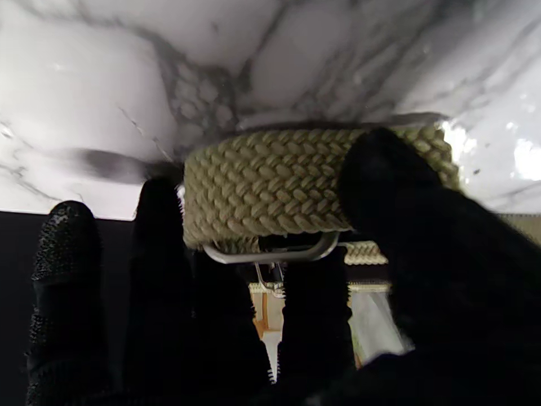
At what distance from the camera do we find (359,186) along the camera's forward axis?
0.081m

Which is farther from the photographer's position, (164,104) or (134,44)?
(164,104)

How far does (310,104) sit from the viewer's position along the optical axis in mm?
93

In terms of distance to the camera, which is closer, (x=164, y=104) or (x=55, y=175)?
(x=164, y=104)

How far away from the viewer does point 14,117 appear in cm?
8.0

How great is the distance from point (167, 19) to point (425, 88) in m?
0.071

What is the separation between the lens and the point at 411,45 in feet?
0.249

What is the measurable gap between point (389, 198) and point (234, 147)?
0.048 m

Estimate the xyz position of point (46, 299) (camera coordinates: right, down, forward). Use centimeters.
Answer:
(-6.8, 2.9, 8.4)

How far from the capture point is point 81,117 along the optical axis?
8.4cm

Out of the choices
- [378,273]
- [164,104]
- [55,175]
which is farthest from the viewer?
[378,273]

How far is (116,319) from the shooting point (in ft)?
0.514

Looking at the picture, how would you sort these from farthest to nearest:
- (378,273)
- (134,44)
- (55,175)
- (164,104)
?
(378,273) → (55,175) → (164,104) → (134,44)

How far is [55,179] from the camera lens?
0.118 metres

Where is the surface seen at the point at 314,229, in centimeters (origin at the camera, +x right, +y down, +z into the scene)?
(1.2, 0.8, 9.2)

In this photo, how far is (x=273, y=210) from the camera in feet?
0.297

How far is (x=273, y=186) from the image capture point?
0.091 m

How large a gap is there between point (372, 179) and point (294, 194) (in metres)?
0.021

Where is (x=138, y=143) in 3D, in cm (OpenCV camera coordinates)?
(-4.5, -2.0, 10.0)

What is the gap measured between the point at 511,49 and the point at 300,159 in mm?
55

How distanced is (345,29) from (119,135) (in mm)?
71

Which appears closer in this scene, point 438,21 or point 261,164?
point 438,21

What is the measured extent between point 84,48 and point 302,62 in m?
0.050
